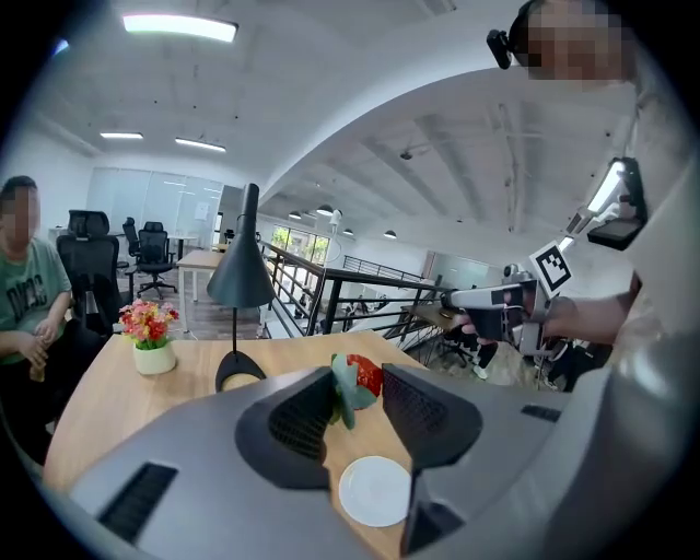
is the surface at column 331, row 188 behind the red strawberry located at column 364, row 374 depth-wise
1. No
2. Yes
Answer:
2
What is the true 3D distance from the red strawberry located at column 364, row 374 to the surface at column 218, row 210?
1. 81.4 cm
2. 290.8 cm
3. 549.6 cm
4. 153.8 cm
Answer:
3
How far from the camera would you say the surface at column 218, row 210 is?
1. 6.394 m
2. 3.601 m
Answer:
2
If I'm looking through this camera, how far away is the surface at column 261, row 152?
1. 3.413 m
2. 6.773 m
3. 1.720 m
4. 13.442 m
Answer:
1
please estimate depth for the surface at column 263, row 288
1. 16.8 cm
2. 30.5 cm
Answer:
2
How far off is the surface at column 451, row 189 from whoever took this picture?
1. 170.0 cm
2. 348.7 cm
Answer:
2
